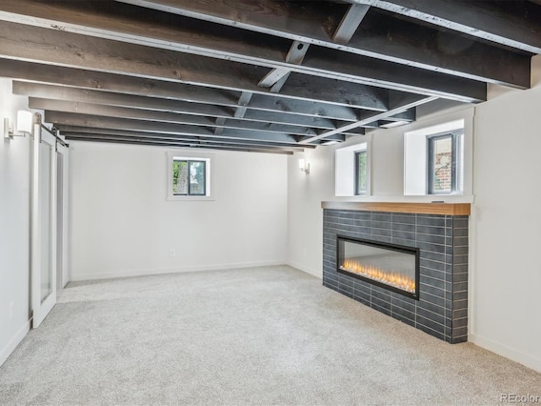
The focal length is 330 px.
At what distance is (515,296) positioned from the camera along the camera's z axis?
2782 mm

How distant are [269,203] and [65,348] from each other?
433 centimetres

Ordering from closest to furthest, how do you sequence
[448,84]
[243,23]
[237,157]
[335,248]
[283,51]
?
[243,23] < [283,51] < [448,84] < [335,248] < [237,157]

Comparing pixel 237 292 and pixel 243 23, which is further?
pixel 237 292

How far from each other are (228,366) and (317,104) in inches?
102

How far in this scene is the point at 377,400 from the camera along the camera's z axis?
218 cm

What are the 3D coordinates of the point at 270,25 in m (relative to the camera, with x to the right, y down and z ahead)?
(0.00, -0.91, 1.69)

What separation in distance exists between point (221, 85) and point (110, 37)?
88 cm

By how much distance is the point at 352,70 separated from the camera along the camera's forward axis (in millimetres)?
2340

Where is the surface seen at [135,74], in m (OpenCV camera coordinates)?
(-0.92, -0.87, 2.22)

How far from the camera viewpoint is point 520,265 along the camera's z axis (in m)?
2.75

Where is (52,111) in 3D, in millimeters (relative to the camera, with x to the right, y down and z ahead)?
(-2476, -1033, 3667)

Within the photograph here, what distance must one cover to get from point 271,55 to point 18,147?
2513mm

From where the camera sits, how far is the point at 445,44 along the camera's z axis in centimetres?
224

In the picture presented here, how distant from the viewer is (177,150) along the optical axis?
5.74 meters

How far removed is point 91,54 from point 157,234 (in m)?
3.99

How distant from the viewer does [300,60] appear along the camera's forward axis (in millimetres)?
2090

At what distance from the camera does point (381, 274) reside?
13.3 ft

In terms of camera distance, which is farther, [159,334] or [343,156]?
[343,156]

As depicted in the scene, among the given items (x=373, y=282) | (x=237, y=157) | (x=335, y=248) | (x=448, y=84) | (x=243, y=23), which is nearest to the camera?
(x=243, y=23)

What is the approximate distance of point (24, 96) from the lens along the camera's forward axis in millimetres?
3003

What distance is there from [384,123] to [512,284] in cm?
209
